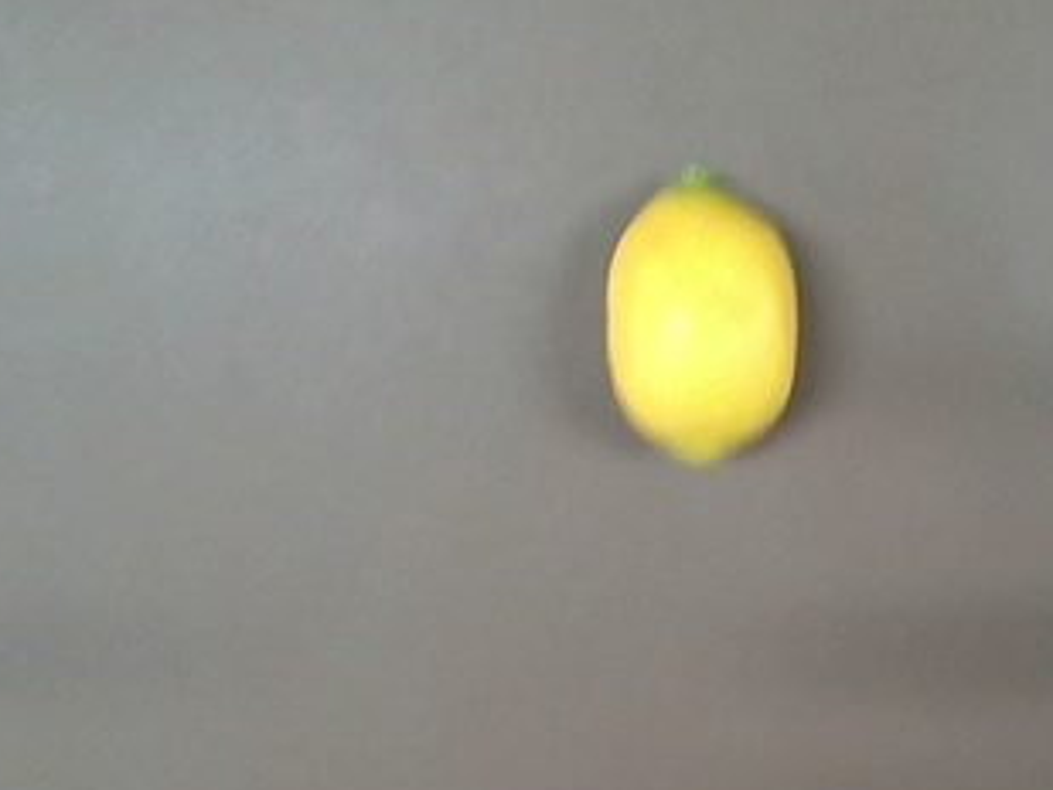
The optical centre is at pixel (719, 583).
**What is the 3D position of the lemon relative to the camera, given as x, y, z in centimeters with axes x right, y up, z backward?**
-0.5, 8.9, -40.8

